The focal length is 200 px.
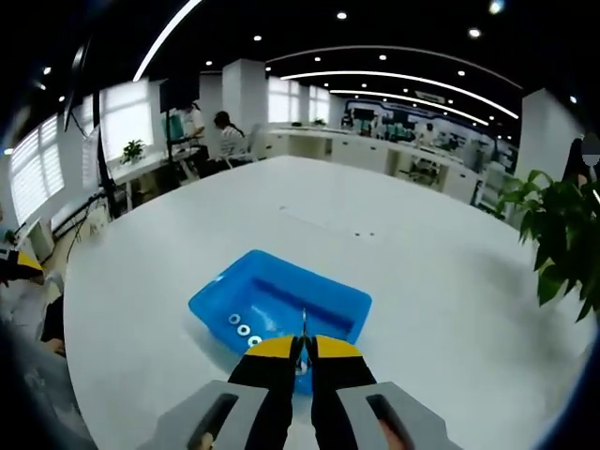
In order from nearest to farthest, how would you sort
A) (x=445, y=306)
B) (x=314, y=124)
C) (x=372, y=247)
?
1. (x=445, y=306)
2. (x=372, y=247)
3. (x=314, y=124)

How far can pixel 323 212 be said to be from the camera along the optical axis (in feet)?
1.561

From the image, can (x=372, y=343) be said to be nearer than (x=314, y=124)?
Yes

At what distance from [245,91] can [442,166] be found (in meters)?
3.579

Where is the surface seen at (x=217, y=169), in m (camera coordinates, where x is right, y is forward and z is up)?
(-1.004, 2.074, 0.834)

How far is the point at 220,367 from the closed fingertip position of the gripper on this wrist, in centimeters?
13.0

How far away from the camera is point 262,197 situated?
548 mm

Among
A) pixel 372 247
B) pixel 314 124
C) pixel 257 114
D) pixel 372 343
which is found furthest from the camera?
pixel 314 124

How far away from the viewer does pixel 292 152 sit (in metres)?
2.985

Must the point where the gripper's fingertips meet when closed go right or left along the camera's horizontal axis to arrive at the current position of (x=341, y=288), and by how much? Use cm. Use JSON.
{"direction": "right", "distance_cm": 3.9}

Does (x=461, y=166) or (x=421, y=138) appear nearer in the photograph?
(x=461, y=166)

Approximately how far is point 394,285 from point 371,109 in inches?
225.30

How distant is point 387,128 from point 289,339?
5348 mm

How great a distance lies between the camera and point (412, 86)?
3276mm

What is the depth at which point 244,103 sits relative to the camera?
3030 mm

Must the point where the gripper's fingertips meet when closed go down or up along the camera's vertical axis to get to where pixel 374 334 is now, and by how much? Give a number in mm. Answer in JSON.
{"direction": "down", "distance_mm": 54}

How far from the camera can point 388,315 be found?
0.236 metres

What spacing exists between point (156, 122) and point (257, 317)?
4.399m

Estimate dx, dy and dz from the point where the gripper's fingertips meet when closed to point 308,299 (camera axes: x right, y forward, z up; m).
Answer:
(0.004, 0.118, -0.013)

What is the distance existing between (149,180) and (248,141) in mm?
1550

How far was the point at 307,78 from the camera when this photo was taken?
4.230 metres

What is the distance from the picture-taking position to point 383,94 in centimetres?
398.8

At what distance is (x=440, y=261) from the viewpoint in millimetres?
326

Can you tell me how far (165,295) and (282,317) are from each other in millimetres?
187

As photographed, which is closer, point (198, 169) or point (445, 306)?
point (445, 306)

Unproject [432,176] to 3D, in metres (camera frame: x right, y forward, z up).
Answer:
(2.598, 3.202, 1.268)

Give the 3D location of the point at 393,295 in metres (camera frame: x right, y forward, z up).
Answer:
(0.134, 0.264, -0.082)
